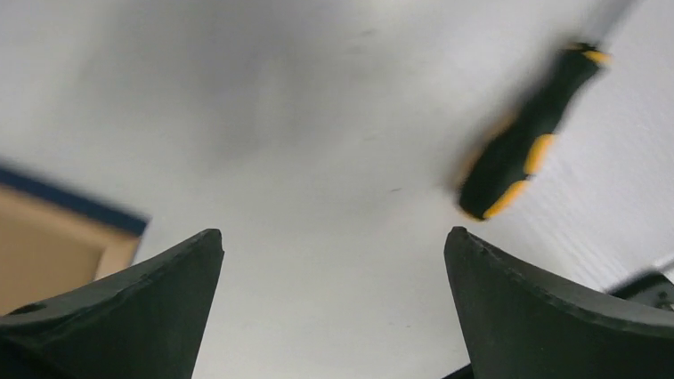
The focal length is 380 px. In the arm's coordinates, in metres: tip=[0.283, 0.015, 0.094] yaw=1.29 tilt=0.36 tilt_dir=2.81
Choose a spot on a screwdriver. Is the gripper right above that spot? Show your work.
Screwdriver: at (500, 169)
Where the gripper would land: (327, 150)
Offset right in the image ≈ 0.094 m
Offset up in the image ≈ -0.004 m
Image right, in the arm's axes = (cos(yaw), sin(yaw)) = (cos(1.29), sin(1.29)) = (0.277, 0.961)
Image up, in the arm's axes = (-sin(yaw), cos(yaw)) = (-0.961, 0.277)
Move = offset right · image right + offset up · image up = 0.094 · (0.277, 0.961) + (-0.004) · (-0.961, 0.277) = (0.030, 0.089) m
Target = tip + move = (0.283, 0.015) + (0.030, 0.089) = (0.313, 0.104) m
Distance to move = √(0.030² + 0.089²) = 0.094 m
Lined up (within 0.02 m)? 0.094 ≥ 0.02, so no
